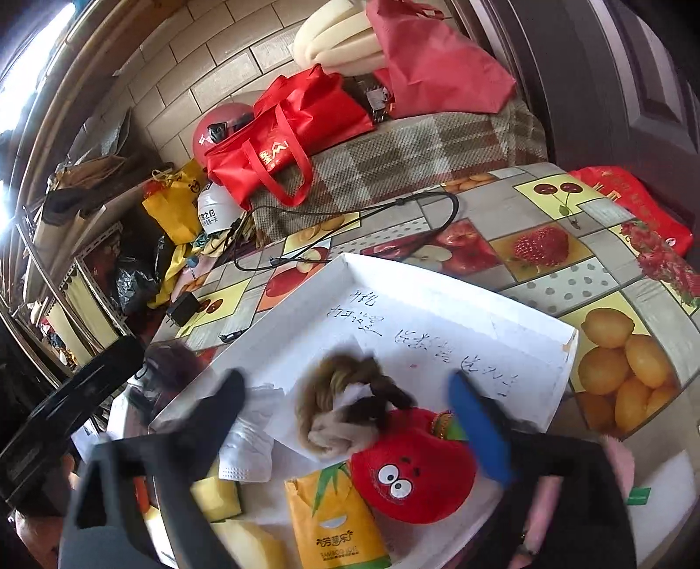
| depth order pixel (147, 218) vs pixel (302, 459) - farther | Pixel (147, 218). |
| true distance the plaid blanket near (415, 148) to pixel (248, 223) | 494 millimeters. |
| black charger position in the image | (183, 306) |
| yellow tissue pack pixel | (337, 525) |
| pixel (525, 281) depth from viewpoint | 214 millimeters. |
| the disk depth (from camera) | Not in view. |
